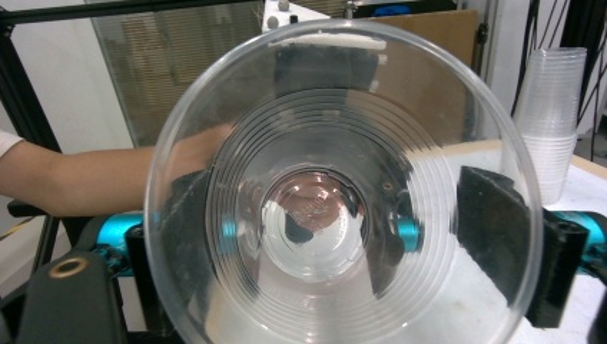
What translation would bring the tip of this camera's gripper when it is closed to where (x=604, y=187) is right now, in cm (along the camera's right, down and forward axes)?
(38.8, 1.4, 29.5)

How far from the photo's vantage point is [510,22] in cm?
162.8

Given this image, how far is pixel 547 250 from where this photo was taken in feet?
0.251

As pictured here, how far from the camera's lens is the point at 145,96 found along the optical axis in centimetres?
234.5

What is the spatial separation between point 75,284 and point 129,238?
0.019 metres

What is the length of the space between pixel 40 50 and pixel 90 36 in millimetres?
342

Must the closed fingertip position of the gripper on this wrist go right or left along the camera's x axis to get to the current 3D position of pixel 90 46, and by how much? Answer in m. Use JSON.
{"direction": "left", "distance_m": 1.484}

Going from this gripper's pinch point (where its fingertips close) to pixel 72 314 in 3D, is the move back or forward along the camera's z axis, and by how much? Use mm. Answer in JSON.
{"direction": "back", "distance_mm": 60}

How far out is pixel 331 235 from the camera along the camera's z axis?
13.8 cm

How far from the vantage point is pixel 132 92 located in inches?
91.14

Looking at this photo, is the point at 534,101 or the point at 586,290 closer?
the point at 586,290

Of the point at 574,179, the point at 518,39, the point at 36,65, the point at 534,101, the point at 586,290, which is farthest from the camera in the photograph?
the point at 36,65

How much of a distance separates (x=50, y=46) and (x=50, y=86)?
27.5 cm

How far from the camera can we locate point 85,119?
2.321 meters

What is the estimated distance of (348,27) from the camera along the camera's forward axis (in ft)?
0.265

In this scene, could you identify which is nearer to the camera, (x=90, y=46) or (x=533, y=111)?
(x=533, y=111)

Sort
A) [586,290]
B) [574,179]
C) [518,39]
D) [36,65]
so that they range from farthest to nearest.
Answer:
[36,65]
[518,39]
[574,179]
[586,290]

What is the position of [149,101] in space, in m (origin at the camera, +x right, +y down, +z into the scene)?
(-1.172, -0.537, 2.363)

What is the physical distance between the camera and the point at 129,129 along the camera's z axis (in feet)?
7.913

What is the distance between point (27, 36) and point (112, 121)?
70.2 cm

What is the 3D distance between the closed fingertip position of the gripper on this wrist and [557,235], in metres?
0.065

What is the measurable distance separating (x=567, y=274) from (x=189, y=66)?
8.413 ft

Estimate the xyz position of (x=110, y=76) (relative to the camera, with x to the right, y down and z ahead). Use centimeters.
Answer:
(-139.6, -68.8, 224.4)

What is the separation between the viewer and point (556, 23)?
1156 millimetres

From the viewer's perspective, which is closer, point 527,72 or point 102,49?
point 527,72

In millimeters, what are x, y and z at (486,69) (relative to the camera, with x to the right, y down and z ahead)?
(1026, -572, 1736)

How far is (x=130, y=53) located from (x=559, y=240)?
264.6 centimetres
